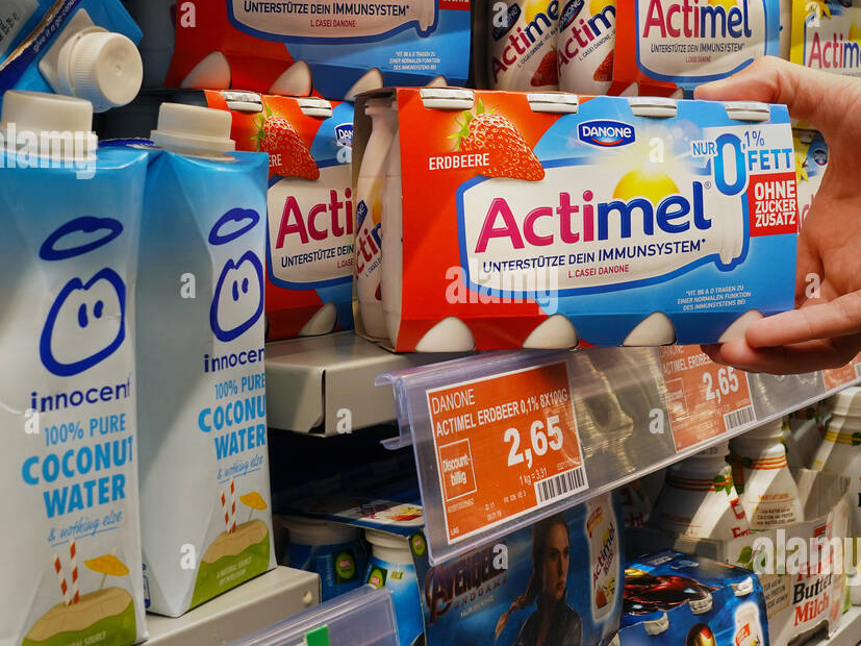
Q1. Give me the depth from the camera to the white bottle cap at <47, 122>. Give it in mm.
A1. 550 mm.

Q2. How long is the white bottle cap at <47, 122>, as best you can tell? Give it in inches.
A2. 1.4 in.

